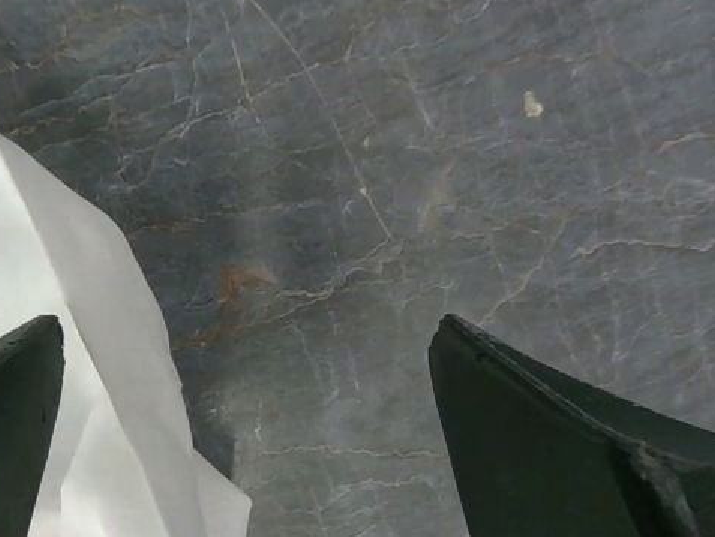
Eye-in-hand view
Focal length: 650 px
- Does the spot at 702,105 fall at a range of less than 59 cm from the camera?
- yes
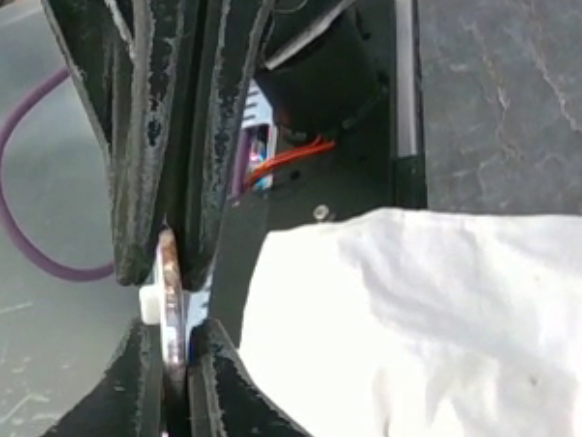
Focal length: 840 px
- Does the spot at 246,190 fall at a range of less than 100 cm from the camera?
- yes
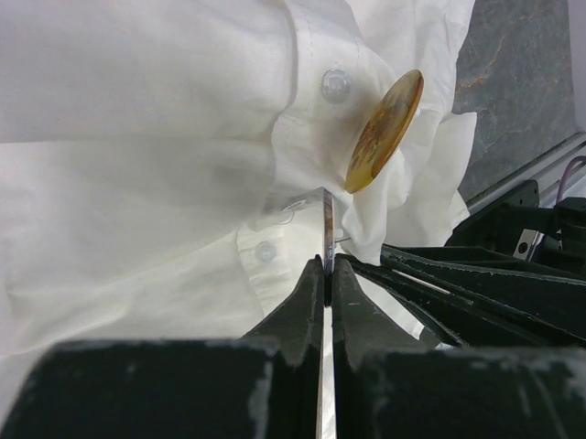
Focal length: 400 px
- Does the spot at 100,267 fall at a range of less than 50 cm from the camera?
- yes
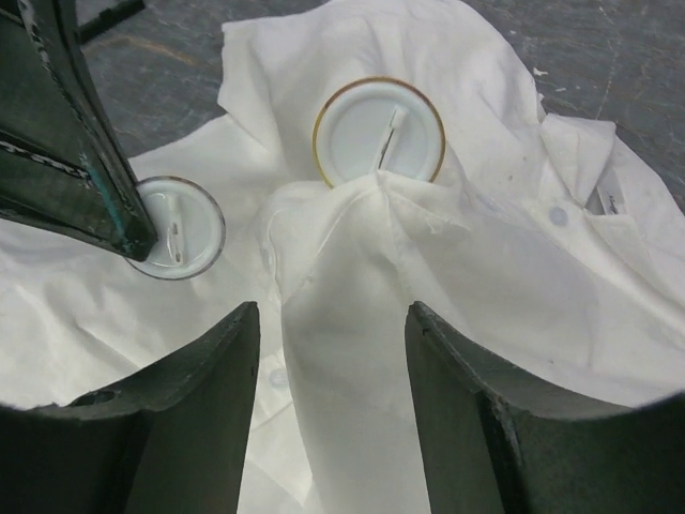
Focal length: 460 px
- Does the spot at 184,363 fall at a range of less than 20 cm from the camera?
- yes
